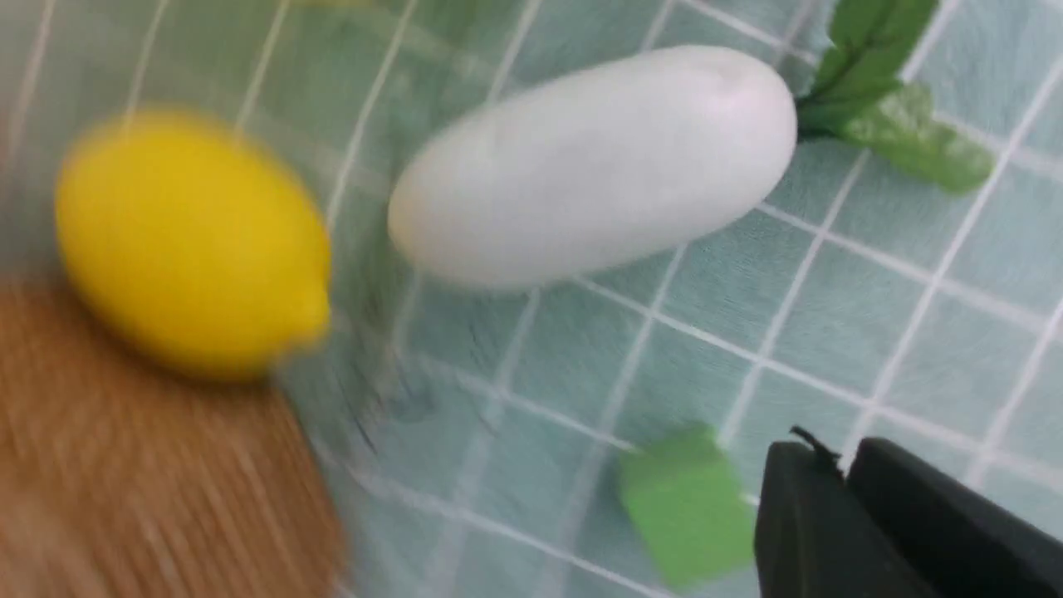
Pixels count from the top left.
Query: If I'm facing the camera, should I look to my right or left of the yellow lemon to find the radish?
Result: left
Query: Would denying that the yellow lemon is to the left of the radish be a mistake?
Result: yes
